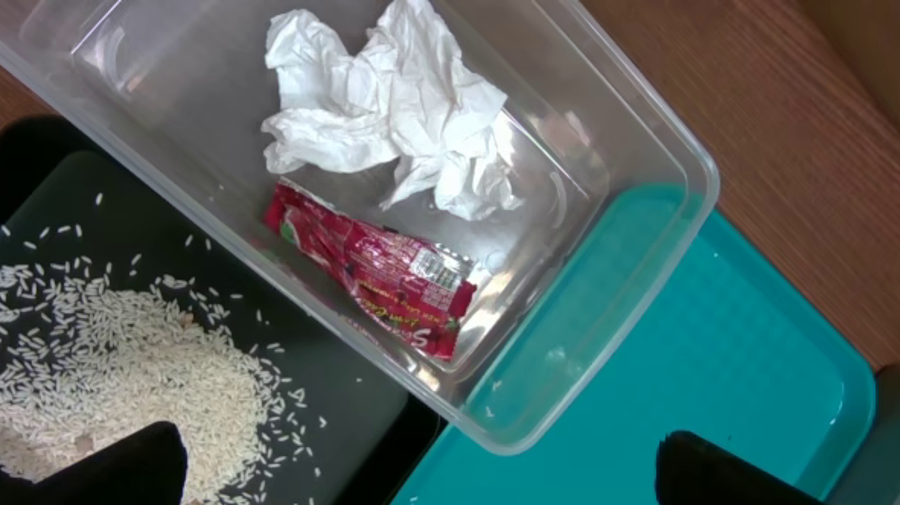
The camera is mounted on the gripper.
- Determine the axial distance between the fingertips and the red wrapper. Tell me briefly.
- Close to 20 cm.
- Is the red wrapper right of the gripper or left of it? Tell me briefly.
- Left, no doubt.
